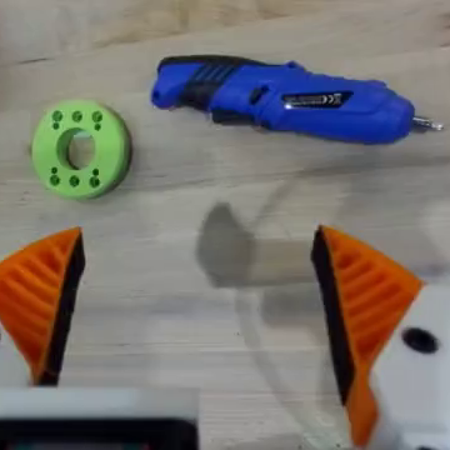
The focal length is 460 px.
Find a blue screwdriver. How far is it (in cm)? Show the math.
Pixel: (276, 98)
Endpoints: (157, 78), (415, 115)
Size in pixels = sqrt((415 - 157)^2 + (115 - 78)^2) = 261 px
Physical size ≈ 19.7 cm
Distance from the camera = focal length * physical size / size in pixels = 460 * 19.7 / 261 = 34.7 cm
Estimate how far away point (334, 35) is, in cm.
37.5
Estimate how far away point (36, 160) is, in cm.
41.3
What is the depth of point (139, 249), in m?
0.414
